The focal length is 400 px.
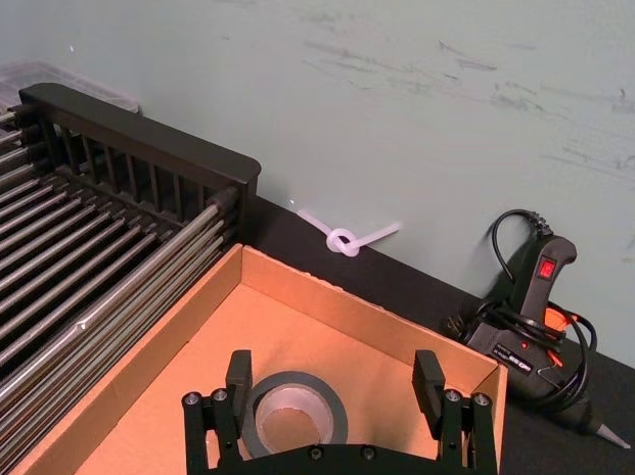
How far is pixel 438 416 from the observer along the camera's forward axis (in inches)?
5.89

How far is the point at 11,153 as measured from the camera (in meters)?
0.331

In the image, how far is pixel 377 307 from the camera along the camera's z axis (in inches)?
10.85

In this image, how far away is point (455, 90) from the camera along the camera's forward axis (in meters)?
0.268

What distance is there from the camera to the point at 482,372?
0.856ft

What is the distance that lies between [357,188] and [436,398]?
0.223 m

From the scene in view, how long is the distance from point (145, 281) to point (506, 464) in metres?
0.244

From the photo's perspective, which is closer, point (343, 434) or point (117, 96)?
point (343, 434)

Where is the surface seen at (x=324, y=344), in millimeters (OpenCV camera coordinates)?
(5, 78, 291)

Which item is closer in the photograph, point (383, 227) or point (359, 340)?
point (359, 340)

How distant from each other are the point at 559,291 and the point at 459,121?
15.5 cm

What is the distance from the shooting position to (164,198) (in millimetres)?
339

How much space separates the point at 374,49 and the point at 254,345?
0.734ft

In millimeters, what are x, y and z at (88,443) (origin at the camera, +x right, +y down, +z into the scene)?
(-120, 108, 208)

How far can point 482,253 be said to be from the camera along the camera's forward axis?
324 mm

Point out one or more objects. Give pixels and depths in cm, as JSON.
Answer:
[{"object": "glue gun", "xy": [532, 329], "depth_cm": 26.0}]

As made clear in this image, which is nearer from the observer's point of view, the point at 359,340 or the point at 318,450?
the point at 318,450

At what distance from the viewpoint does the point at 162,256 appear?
0.228 m
